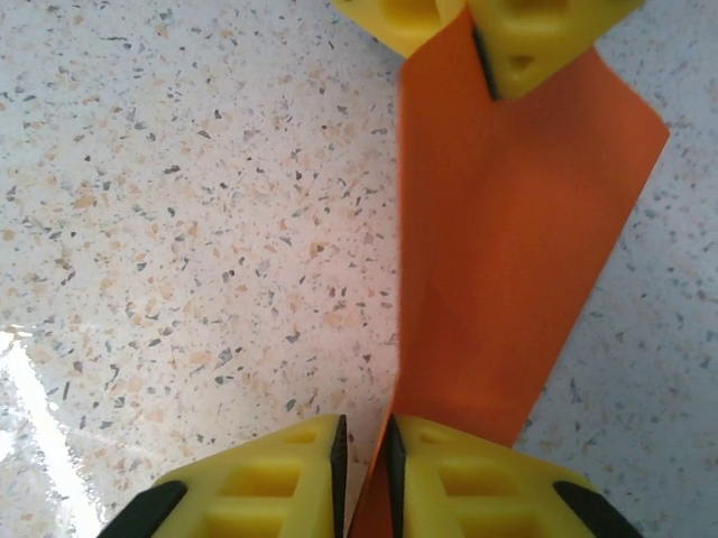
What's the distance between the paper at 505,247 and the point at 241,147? 8.2 cm
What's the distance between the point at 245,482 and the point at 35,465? 6.7 cm
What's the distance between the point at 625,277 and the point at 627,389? 3.4 cm
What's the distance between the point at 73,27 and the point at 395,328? 13.3 cm
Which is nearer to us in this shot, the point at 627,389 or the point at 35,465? the point at 35,465
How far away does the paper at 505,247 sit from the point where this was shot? 12.4 cm
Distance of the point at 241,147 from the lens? 12.9 cm
